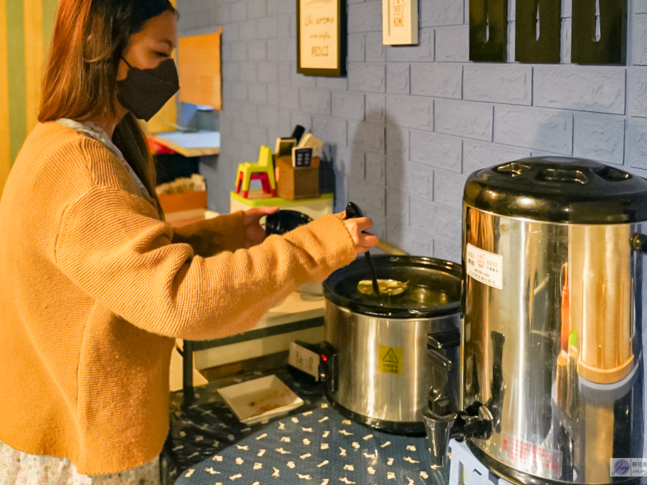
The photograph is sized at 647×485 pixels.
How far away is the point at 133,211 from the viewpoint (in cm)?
104

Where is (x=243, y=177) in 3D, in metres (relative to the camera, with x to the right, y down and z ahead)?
(-0.28, -0.23, 2.36)

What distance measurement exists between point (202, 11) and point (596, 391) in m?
3.16

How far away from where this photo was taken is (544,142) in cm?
135

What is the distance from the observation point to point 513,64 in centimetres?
141

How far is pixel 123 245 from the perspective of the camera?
985 mm

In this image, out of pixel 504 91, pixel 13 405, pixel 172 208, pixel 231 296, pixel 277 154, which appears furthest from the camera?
pixel 172 208

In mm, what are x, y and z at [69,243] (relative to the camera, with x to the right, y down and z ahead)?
(-385, 1, 1007)

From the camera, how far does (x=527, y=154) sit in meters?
1.41

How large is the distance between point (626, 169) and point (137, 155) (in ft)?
3.16

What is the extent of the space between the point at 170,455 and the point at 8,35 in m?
1.99

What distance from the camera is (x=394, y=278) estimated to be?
152cm

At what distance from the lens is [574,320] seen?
86cm

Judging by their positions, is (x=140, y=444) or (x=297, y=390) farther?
(x=297, y=390)

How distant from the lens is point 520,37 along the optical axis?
1.37m

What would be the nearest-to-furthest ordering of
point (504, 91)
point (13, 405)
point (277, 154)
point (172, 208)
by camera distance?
point (13, 405) → point (504, 91) → point (277, 154) → point (172, 208)

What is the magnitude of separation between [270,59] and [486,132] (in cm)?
143

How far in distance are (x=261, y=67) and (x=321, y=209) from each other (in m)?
0.85

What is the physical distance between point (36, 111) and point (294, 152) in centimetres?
117

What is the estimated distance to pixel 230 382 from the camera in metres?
1.64

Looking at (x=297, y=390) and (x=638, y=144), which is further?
(x=297, y=390)

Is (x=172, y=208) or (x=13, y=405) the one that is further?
(x=172, y=208)

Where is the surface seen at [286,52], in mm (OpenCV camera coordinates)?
(-144, -740, 2575)
